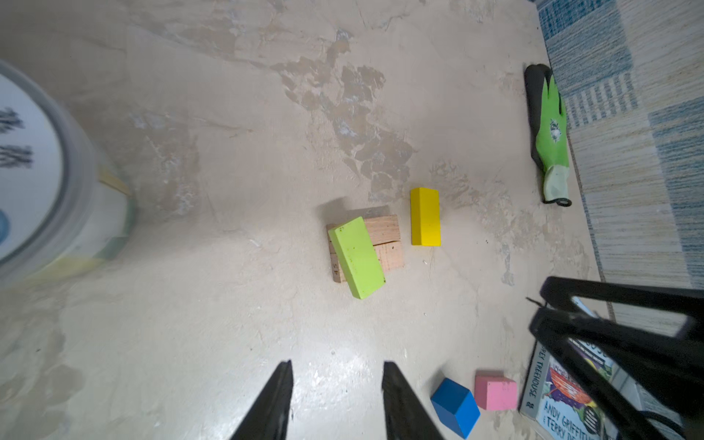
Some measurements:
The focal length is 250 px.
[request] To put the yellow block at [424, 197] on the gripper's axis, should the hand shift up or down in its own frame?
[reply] down
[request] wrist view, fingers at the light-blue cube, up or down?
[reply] down
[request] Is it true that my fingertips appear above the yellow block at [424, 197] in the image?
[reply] no
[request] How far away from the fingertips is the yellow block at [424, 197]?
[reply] ~21.6 cm
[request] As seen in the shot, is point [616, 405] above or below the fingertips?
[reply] below
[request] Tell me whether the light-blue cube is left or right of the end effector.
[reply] right
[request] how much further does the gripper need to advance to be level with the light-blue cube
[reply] ~7.3 cm
